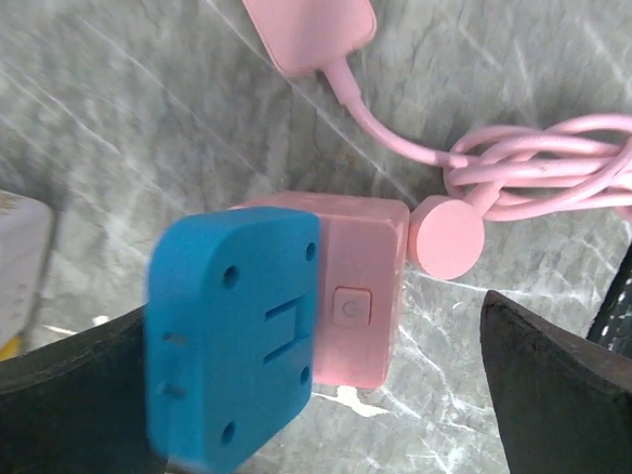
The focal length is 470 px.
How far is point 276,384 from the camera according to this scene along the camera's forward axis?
12.3cm

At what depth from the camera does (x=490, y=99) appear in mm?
226

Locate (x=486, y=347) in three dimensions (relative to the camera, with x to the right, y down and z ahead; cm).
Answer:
(5.2, 3.4, 13.7)

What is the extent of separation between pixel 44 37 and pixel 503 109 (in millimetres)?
205

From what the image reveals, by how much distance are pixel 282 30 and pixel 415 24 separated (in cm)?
7.0

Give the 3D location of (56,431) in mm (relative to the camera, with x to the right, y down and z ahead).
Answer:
(-43, 33, 82)

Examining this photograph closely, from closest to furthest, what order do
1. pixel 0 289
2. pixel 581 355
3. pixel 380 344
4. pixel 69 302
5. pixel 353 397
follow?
1. pixel 581 355
2. pixel 380 344
3. pixel 0 289
4. pixel 69 302
5. pixel 353 397

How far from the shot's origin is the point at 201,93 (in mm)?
209

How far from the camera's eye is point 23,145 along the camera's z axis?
0.204 meters

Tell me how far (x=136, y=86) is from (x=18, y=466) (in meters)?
0.167

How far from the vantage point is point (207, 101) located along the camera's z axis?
21.0 cm

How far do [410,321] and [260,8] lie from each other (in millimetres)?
164

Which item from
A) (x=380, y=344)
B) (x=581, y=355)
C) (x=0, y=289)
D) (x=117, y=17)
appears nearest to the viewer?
(x=581, y=355)

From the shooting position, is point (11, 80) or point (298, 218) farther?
point (11, 80)

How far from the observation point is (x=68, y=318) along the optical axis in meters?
0.222

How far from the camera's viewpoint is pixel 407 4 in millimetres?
212

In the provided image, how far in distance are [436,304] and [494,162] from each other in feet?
0.272

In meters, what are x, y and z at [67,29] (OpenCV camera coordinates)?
(-0.099, -0.083, 0.197)

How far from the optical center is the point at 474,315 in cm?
25.0

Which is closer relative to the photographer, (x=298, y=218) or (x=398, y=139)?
(x=298, y=218)

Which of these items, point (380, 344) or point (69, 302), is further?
point (69, 302)

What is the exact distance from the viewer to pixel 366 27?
0.181 m

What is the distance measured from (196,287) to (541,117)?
20.9 centimetres
